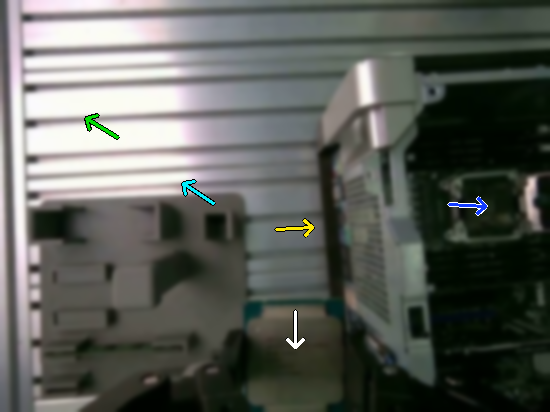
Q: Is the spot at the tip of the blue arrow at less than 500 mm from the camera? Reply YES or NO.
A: YES
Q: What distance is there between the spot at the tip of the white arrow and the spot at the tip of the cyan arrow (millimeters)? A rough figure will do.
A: Around 265 mm
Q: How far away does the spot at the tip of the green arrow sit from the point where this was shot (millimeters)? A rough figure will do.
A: Around 373 mm
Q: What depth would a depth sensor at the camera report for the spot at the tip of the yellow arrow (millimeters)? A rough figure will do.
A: Around 378 mm
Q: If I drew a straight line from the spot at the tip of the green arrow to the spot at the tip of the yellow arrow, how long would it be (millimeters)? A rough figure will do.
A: Around 278 mm
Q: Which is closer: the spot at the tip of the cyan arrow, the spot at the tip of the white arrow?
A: The spot at the tip of the white arrow
